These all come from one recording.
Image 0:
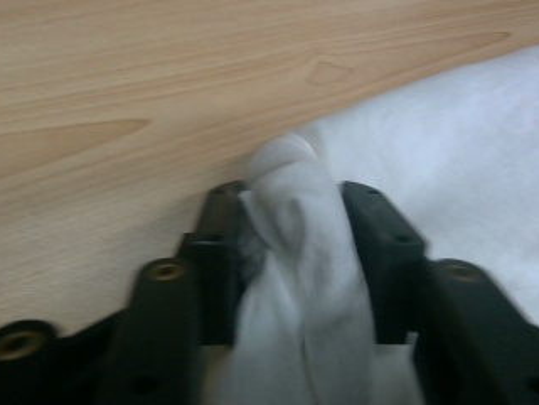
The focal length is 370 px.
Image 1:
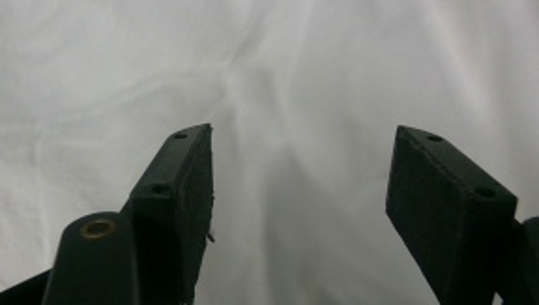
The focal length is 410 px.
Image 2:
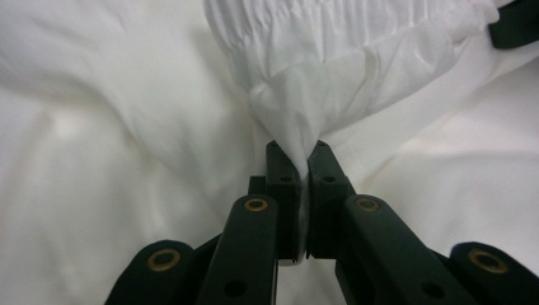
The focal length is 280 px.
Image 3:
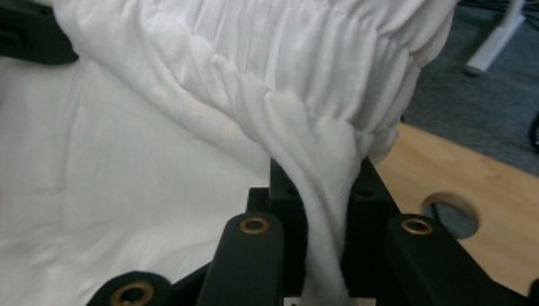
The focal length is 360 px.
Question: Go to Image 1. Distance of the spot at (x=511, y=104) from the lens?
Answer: Approx. 187 millimeters.

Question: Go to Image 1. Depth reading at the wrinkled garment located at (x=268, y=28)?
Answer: Approx. 208 millimeters.

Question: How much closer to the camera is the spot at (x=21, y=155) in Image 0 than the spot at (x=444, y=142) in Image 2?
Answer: 38 millimeters.

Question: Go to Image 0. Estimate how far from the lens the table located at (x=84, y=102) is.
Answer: Approx. 122 millimeters.

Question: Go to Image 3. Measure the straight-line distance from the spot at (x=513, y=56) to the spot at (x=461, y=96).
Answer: Approx. 364 millimeters.

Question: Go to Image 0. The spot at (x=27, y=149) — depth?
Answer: Approx. 112 millimeters.

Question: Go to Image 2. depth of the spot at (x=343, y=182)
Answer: Approx. 77 millimeters.

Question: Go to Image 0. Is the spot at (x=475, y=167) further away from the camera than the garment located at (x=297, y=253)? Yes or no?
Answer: Yes.

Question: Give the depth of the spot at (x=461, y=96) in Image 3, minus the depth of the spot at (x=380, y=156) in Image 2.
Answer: 1182 millimeters.

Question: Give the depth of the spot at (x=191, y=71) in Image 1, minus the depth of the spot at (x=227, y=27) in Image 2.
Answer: 95 millimeters.

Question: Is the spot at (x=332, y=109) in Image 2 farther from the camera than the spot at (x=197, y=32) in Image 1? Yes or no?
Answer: No.

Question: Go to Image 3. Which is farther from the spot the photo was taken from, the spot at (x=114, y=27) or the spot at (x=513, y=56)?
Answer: The spot at (x=513, y=56).

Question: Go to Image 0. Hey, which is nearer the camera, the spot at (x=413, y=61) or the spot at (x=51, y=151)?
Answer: The spot at (x=51, y=151).

